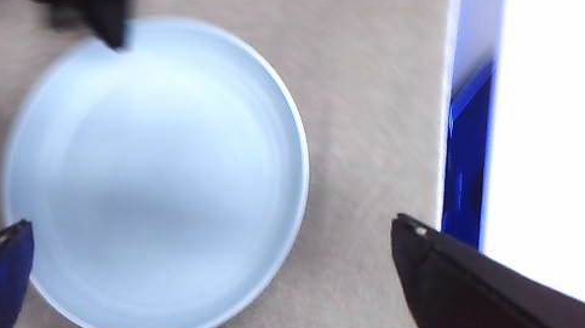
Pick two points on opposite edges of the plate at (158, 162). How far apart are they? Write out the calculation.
Real size ≈ 20.2 cm
Edge pixels: (92, 38), (222, 321)
Size in pixels = sqrt((222 - 92)^2 + (321 - 38)^2) = 311 px
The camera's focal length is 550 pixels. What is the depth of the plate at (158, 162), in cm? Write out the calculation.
Depth = focal length * real size / size in pixels = 550 * 20.2 / 311 = 35.7 cm
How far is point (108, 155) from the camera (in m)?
0.378
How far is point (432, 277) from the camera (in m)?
0.112
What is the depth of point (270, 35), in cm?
36.4
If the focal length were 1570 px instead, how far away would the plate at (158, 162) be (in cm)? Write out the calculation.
Depth = focal length * real size / size in pixels = 1570 * 20.2 / 311 = 102.0 cm
